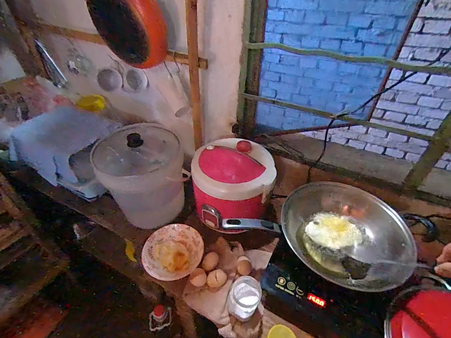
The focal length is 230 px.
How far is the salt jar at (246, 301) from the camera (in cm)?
58.9
